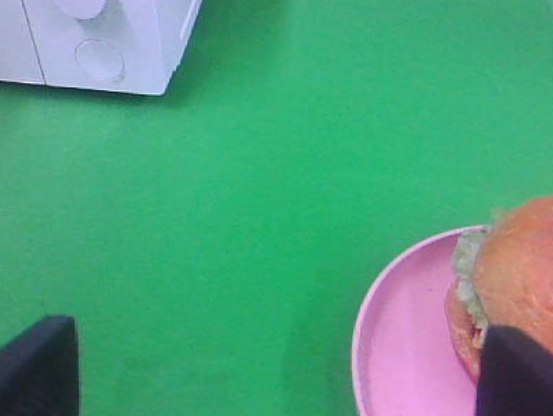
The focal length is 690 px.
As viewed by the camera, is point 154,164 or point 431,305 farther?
point 154,164

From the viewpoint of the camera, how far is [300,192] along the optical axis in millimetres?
475

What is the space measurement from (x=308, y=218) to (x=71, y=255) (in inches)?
6.00

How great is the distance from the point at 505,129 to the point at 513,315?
23.8 cm

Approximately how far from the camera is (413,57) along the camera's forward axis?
1.904ft

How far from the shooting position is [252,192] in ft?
1.556

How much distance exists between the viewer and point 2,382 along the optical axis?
0.090 m

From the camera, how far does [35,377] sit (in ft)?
0.316

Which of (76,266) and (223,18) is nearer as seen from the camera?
(76,266)

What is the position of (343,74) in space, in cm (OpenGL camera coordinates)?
(5.4, 10.9, -56.2)

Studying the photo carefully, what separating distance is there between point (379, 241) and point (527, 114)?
0.596ft

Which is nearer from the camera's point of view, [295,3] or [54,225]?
[54,225]

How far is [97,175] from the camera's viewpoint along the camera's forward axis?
0.482m

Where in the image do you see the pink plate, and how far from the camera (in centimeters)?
(404, 401), 36.8 centimeters

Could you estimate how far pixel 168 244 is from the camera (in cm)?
44.2

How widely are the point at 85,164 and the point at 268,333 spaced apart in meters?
0.187

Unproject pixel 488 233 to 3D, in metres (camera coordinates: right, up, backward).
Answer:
(0.110, -0.013, -0.361)

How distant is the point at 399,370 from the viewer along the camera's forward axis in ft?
1.242
